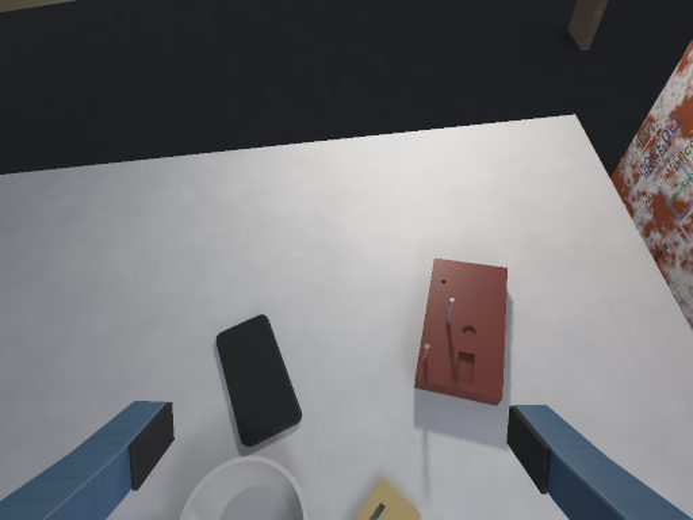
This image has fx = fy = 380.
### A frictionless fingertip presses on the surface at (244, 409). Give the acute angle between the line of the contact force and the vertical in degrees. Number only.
0

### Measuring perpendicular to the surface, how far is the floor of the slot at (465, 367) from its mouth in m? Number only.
0.007

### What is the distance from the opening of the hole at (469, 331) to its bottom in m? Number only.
0.004

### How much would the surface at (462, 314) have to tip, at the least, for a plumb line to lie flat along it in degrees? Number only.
90

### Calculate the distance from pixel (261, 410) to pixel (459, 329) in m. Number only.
0.249

